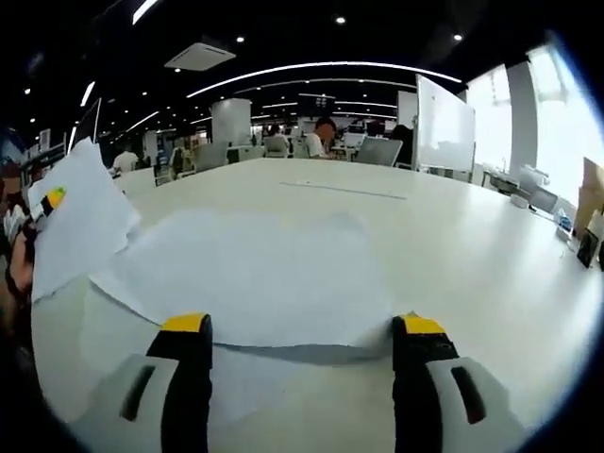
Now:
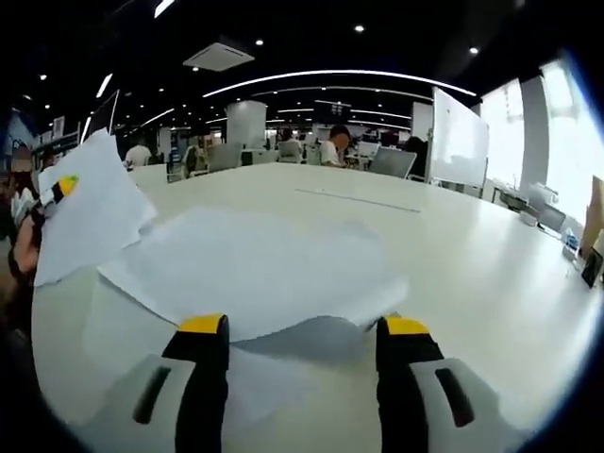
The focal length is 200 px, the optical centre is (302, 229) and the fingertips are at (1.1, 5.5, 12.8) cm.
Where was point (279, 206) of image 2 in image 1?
[266, 201]
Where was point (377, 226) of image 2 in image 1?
[364, 215]
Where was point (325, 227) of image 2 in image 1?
[312, 220]
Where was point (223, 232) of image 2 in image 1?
[210, 232]
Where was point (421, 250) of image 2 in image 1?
[410, 237]
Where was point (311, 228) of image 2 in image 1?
[299, 222]
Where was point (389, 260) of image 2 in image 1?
[377, 248]
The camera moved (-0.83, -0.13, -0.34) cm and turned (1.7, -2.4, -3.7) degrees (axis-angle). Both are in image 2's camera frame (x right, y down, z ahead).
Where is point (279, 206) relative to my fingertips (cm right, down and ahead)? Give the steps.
In image 1: (266, 201)
Lens distortion: small
Corrected for the turn = (266, 201) rotated by (-1.7, 2.4, 3.7) degrees = (276, 205)
Shift in x = 276 - 279 = -3 px, too small to triangulate
Depth by eye: about 35.8 cm
Right of the camera = (x - centre x) * depth / focal length = (279 - 302) * 35.8 / 200 = -4.1 cm
Down from the camera = (y - centre y) * depth / focal length = (206 - 229) * 35.8 / 200 = -4.1 cm
Offset = (right, down, depth) - fingertips = (-4.1, -4.1, 35.8) - (1.1, 5.5, 12.8) = (-5.2, -9.6, 23.0) cm
Between the fingers? no
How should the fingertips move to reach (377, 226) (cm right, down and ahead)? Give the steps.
In image 1: (364, 215)
Lens distortion: small
Corrected for the turn = (364, 215) rotated by (-1.7, 2.4, 3.7) degrees = (374, 225)
Shift in x = 374 - 377 = -3 px, too small to triangulate
Depth by eye: about 28.8 cm
Right of the camera: about 11.3 cm
Down from the camera: about -0.5 cm
Offset = (right, down, depth) - fingertips = (11.3, -0.5, 28.8) - (1.1, 5.5, 12.8) = (10.2, -6.0, 16.0) cm
Between the fingers? no
